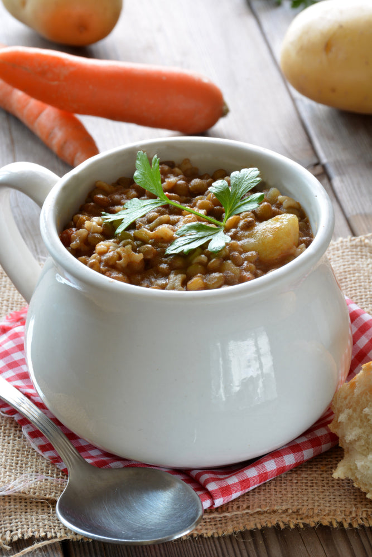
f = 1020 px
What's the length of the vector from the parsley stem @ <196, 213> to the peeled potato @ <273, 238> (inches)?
Around 1.3 inches.

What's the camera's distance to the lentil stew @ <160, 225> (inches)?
Around 15.7 inches.

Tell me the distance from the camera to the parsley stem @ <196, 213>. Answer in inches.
Around 15.5 inches.

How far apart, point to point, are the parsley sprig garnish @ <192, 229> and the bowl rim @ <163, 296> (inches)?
Around 1.7 inches.

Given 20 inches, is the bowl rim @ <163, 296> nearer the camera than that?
Yes.

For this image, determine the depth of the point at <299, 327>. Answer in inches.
Around 14.8 inches.

